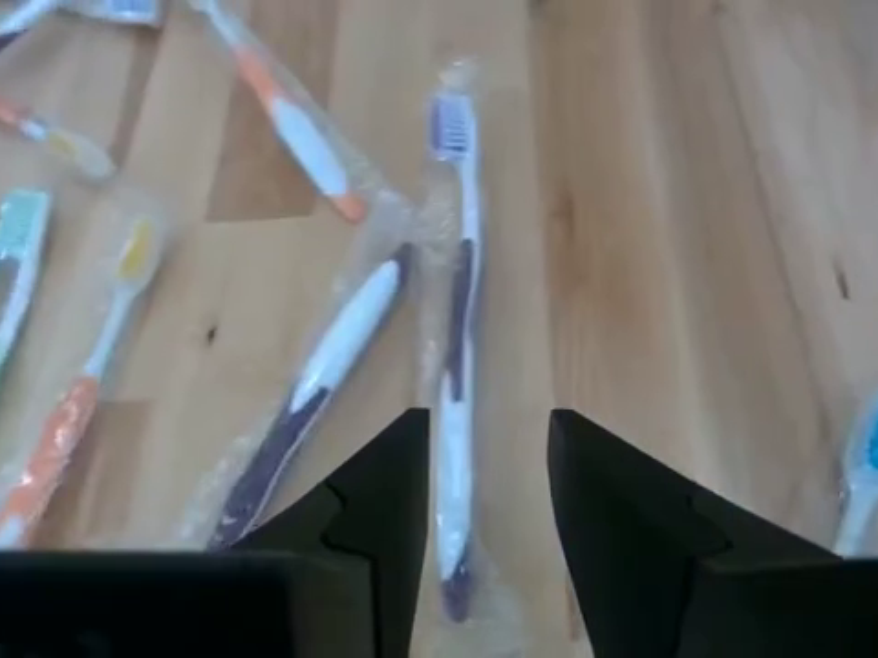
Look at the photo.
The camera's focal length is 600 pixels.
Prompt: how much do we shift the wrist sideways to center the fingers on the purple-and-white toothbrush at (461, 311)
(Unit: millimeters) Use a full sentence.
Response: The TCP must translate sideways to align with the purple-and-white toothbrush at (461, 311), by 1 mm to the left.

Prompt: Distance of the purple-and-white toothbrush at (461, 311) from the lens in millimeters? Use a full sentence.
Response: Looking through the camera, the purple-and-white toothbrush at (461, 311) is about 202 mm away.

